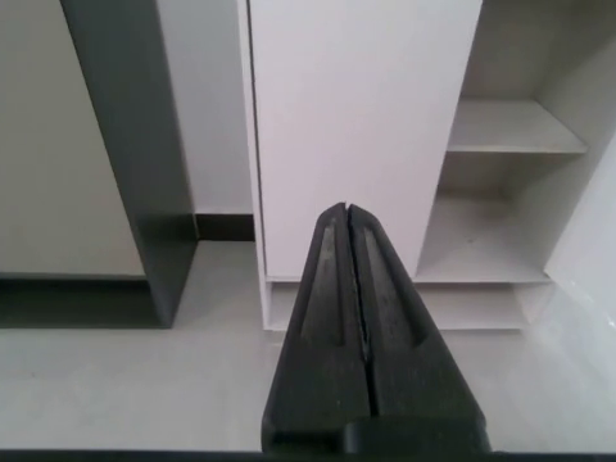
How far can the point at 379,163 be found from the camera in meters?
0.594

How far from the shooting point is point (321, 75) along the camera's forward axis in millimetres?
517

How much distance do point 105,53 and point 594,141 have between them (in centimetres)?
69.5

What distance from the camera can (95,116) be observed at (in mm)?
542

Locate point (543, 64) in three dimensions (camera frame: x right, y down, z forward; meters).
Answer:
(0.428, -0.302, 0.759)

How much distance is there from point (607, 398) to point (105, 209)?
90.8 cm

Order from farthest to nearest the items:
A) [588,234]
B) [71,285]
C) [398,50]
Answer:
[71,285] → [588,234] → [398,50]

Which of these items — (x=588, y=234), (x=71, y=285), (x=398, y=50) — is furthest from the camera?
(x=71, y=285)

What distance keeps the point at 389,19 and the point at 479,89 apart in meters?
0.400

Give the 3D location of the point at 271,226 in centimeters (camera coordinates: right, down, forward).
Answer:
(-5.8, -0.7, 65.8)

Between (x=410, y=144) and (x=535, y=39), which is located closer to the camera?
(x=410, y=144)

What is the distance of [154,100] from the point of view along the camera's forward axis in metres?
0.723

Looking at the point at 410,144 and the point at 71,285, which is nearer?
the point at 410,144

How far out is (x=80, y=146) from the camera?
567 millimetres

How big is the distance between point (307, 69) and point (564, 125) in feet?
1.530

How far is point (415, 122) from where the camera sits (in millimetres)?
555

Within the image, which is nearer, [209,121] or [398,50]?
[398,50]

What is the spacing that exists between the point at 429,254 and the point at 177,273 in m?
0.497

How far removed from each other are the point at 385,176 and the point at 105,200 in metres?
0.411

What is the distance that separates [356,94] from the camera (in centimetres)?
53.3

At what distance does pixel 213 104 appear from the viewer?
83.1 centimetres

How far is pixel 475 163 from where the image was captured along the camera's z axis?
873 millimetres

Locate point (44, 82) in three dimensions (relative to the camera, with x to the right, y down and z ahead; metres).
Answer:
(-0.323, -0.181, 0.516)
